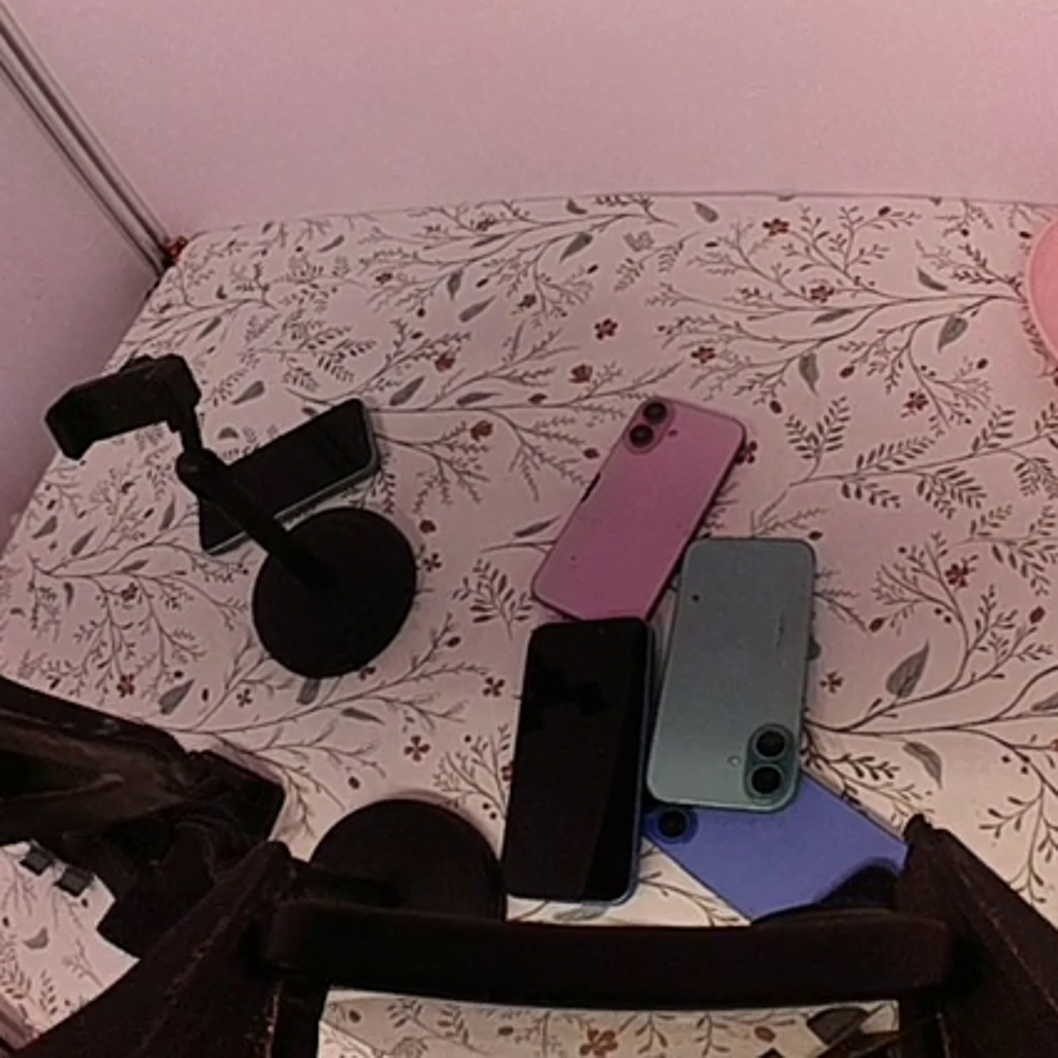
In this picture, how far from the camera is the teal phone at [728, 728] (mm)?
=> 384 millimetres
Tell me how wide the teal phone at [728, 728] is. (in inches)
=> 2.7 inches
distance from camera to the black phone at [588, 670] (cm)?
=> 42.0 centimetres
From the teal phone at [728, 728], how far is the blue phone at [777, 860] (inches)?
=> 2.7 inches
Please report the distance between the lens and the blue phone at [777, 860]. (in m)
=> 0.350 metres
